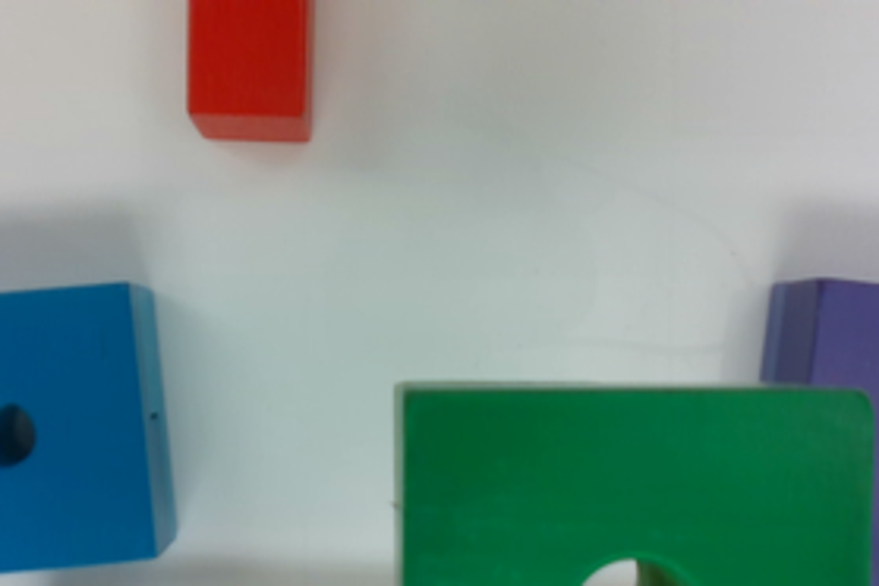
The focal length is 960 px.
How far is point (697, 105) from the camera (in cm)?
26.8
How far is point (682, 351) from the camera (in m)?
0.272
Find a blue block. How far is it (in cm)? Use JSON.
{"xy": [20, 433], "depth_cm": 26.7}
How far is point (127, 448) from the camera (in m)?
0.242
